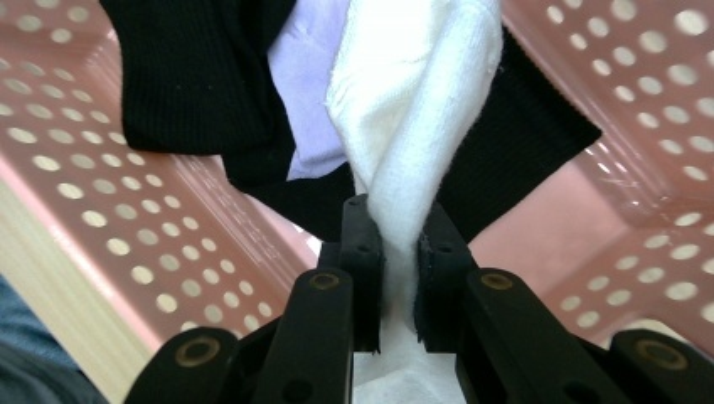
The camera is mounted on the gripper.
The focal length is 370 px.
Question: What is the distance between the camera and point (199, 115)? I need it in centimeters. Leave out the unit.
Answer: 18.3

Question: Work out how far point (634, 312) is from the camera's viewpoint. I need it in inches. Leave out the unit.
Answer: 5.5

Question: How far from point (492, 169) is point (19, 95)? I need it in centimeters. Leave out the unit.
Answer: 21.7

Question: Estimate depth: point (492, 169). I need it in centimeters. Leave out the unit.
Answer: 17.9

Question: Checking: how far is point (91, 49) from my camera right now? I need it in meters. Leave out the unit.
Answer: 0.204

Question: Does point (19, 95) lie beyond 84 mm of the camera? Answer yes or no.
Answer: Yes

